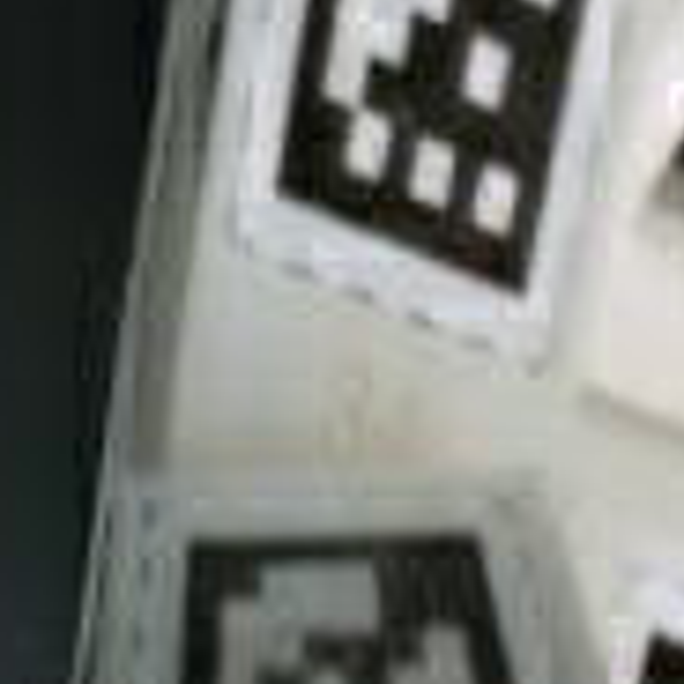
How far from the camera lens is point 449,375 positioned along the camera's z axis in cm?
8.4

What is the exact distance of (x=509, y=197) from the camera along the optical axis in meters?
0.08

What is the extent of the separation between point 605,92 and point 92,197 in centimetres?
11.5

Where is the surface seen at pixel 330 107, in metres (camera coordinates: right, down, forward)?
(-0.001, -0.009, 0.079)

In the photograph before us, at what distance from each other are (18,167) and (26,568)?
3.9 cm

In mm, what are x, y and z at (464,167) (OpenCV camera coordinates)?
(8, -7, 81)

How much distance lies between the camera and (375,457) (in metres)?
0.08

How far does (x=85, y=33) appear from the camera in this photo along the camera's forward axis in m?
0.18

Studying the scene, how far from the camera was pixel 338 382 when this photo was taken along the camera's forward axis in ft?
0.27

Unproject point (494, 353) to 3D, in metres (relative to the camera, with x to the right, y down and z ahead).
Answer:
(0.011, 0.000, 0.084)

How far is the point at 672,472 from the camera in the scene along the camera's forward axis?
9.6 cm

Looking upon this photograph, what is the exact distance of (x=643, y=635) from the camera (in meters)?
0.09

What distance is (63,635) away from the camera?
0.20 metres

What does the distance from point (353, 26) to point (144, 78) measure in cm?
10.5

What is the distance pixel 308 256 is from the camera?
0.266 feet
